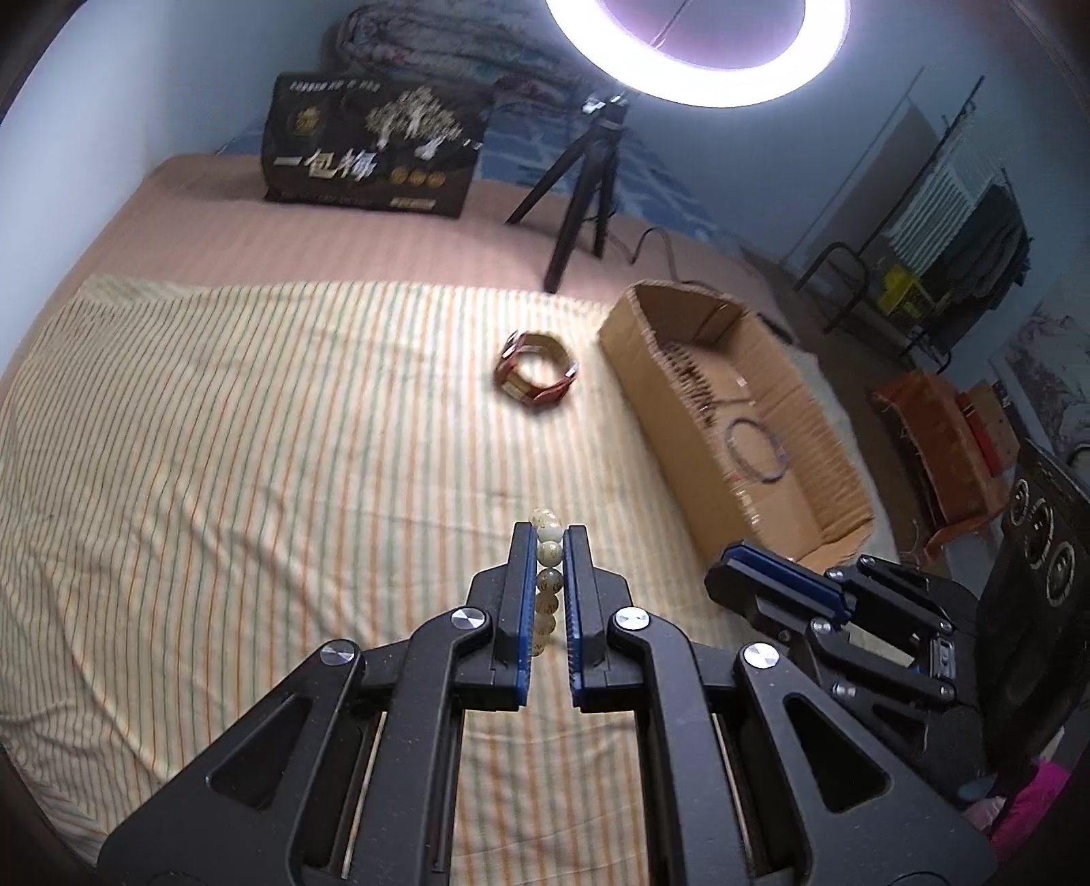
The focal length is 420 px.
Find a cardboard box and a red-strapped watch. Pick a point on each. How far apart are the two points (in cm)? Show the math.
Cardboard box: pixel (698, 364), depth ≈ 38.1 cm
Red-strapped watch: pixel (524, 343), depth ≈ 30.9 cm
Offset in the image plane ≈ 16.2 cm
Depth offset = 38.1 − 30.9 = 7.2 cm
Distance = √(offset in the image plane² + depth offset²) = √(16.2² + 7.2²) = 17.7 cm
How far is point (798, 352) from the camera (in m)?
0.507
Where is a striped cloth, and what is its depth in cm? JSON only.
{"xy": [236, 478], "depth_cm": 18.6}
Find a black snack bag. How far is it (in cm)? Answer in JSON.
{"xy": [349, 140], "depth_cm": 30.4}
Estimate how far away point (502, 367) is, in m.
0.281
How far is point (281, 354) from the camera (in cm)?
23.8
